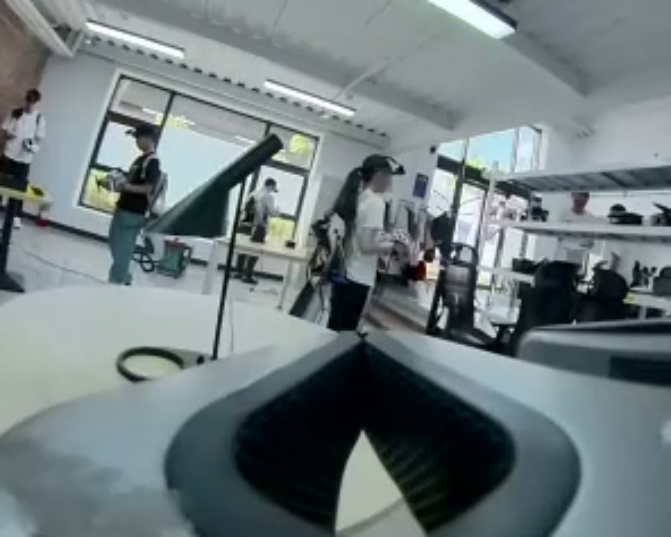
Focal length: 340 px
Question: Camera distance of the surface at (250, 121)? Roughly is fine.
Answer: Approx. 440 centimeters

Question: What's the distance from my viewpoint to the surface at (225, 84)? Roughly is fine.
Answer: Approx. 407 centimeters

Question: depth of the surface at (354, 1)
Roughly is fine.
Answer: Approx. 190 centimeters

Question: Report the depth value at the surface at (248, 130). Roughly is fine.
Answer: Approx. 442 centimeters

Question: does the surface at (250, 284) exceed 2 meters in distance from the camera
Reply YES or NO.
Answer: YES

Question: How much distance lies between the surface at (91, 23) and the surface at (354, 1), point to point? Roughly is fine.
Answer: Approx. 267 centimeters

